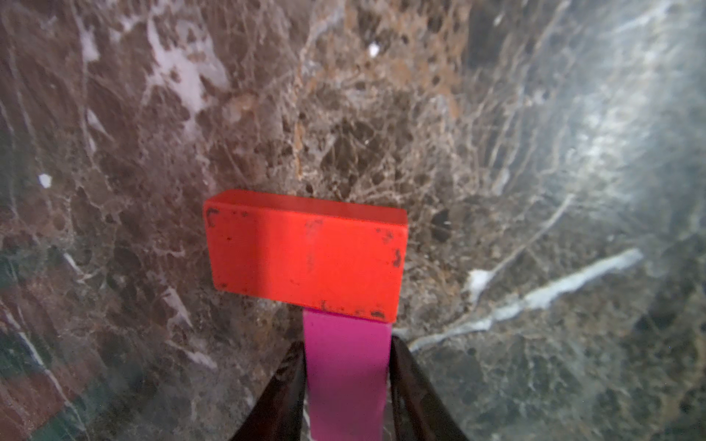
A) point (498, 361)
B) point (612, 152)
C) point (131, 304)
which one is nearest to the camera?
point (612, 152)

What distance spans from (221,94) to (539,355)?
133 millimetres

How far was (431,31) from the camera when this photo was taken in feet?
0.20

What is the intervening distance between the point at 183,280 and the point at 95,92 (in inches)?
2.85

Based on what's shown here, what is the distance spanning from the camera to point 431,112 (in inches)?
2.68

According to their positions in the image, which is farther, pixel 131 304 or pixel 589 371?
pixel 131 304

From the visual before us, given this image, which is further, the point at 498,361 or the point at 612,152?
the point at 498,361

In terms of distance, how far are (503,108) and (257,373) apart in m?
0.14

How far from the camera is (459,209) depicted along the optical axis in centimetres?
7.4

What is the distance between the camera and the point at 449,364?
93 mm

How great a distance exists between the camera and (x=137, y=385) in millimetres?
140

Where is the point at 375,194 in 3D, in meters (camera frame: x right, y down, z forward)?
(0.009, -0.006, 0.078)

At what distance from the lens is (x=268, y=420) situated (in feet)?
0.20

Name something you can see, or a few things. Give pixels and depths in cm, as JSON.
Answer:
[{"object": "red block", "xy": [305, 251], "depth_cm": 7.4}, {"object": "magenta block", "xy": [346, 377], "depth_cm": 8.6}]

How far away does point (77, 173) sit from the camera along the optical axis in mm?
100

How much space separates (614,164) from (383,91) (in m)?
0.06

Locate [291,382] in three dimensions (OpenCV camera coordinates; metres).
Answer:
(-0.016, 0.047, 0.073)

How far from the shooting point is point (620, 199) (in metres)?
0.07
